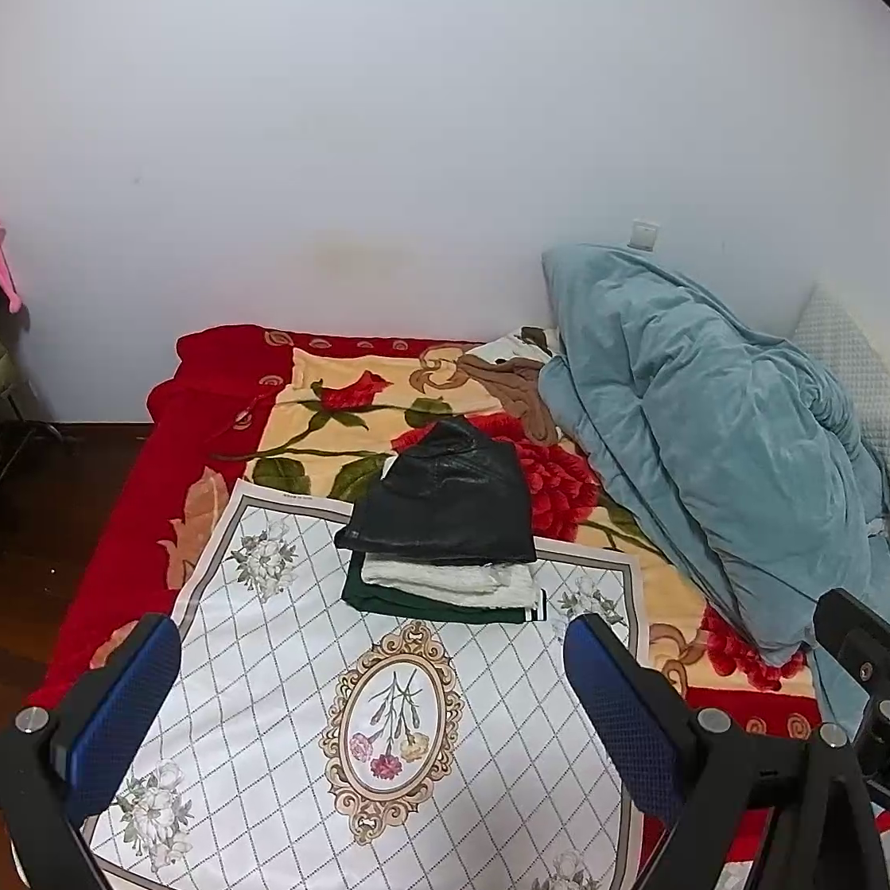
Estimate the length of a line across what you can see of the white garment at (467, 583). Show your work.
Real span ≈ 27.1 cm
Opposite edges: (361, 577), (536, 587)
Span in the image = √((536 - 361)² + (587 - 577)²) = 175 px
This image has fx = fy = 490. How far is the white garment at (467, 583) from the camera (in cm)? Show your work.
Distance from the camera = focal length · real span / span in the image = 490 · 27.1 / 175 = 75.9 cm
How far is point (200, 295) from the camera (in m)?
1.299
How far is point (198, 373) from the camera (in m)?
1.214
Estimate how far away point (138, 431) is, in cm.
179.6
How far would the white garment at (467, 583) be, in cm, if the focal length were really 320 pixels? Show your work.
Distance from the camera = focal length · real span / span in the image = 320 · 27.1 / 175 = 49.6 cm
